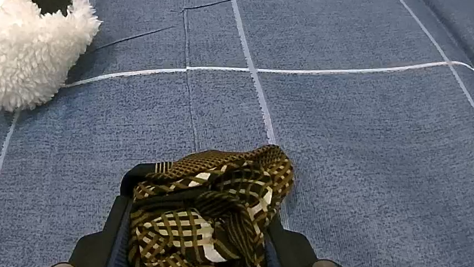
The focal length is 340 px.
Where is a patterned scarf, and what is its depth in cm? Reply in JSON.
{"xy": [205, 212], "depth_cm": 9.6}
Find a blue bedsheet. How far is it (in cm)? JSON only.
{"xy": [455, 154], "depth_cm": 12.8}
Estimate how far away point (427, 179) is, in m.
0.123
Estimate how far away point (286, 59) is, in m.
0.176
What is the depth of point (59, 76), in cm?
15.7
